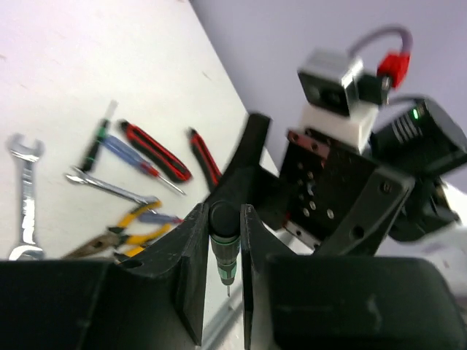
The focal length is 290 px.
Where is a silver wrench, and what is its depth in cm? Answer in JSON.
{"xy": [82, 178], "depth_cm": 39.6}
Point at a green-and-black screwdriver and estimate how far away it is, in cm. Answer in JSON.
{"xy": [224, 216], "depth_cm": 13.3}
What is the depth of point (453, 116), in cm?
58.3
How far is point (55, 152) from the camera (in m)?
0.382
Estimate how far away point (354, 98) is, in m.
0.194
